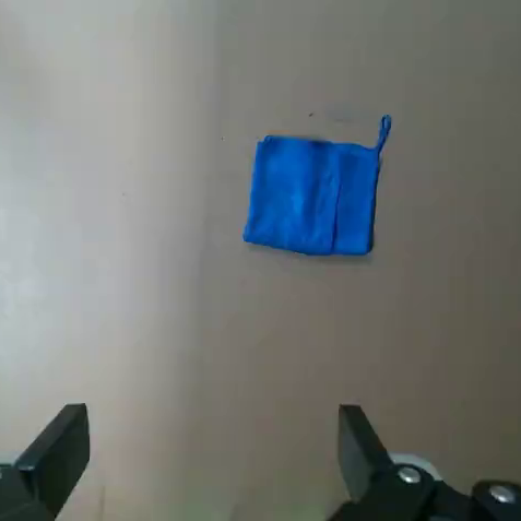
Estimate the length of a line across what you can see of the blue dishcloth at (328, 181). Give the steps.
Physical size: about 16.7 cm
Edge pixels: (253, 170), (375, 188)
Apparent size = sqrt((375 - 253)^2 + (188 - 170)^2) = 123 px
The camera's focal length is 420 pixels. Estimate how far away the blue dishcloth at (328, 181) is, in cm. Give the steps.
Depth = focal length * physical size / apparent size = 420 * 16.7 / 123 = 57.0 cm
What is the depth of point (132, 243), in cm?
59.5
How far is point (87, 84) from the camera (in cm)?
56.6
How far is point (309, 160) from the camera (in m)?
0.56
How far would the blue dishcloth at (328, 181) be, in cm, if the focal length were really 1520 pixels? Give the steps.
Depth = focal length * physical size / apparent size = 1520 * 16.7 / 123 = 206.4 cm
